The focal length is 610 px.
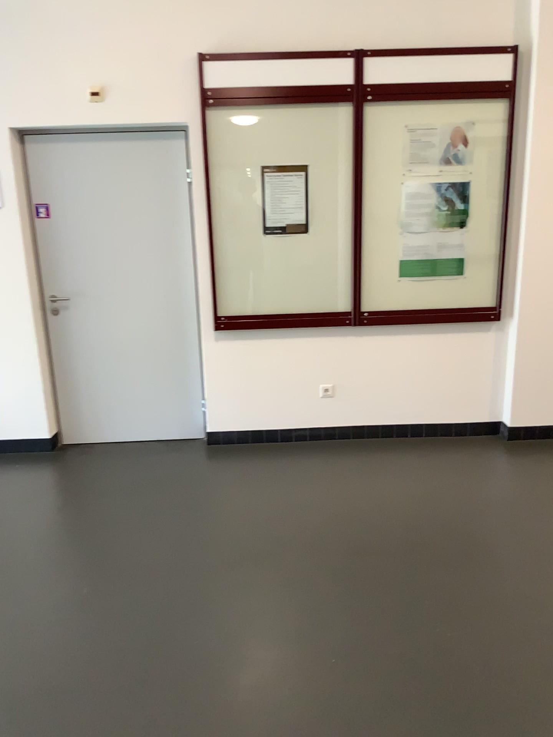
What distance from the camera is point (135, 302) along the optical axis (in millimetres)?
3986

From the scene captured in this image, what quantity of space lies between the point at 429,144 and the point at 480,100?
377mm

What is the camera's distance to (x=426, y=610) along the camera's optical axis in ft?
7.82

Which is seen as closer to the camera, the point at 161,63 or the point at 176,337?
the point at 161,63

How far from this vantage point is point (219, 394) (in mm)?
4047

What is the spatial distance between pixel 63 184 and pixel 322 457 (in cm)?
235

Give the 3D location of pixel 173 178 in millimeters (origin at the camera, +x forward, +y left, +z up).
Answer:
(3787, 636, 1129)

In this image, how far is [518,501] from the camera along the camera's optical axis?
321cm

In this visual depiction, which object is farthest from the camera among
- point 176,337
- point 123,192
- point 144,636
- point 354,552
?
point 176,337

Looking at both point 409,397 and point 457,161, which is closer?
point 457,161

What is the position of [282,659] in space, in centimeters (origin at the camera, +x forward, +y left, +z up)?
(215, -2, -105)

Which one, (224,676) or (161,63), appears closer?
(224,676)

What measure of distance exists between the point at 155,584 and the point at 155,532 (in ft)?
1.44

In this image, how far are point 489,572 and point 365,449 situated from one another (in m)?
1.43

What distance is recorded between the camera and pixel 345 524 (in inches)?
120

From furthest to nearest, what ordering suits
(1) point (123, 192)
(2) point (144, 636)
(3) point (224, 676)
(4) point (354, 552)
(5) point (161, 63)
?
(1) point (123, 192) → (5) point (161, 63) → (4) point (354, 552) → (2) point (144, 636) → (3) point (224, 676)

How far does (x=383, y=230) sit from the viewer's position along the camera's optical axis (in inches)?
149

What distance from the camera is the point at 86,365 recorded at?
4.09m

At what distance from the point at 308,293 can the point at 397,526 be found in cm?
157

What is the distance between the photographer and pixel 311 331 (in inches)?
156

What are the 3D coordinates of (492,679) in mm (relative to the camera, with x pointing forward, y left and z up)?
(2039, -725, -1066)

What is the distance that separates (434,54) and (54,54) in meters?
2.19

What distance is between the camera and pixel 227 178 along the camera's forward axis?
369 cm
